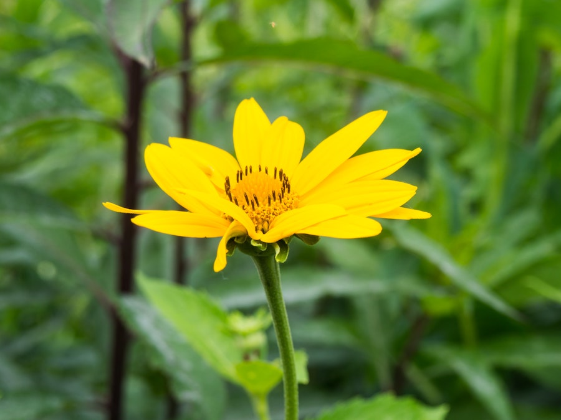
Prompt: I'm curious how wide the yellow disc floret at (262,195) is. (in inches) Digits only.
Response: 0.6

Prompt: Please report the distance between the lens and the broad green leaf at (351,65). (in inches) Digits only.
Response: 12.0

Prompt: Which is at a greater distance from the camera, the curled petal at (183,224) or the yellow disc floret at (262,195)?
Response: yellow disc floret

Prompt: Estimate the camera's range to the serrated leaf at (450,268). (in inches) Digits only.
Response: 11.5

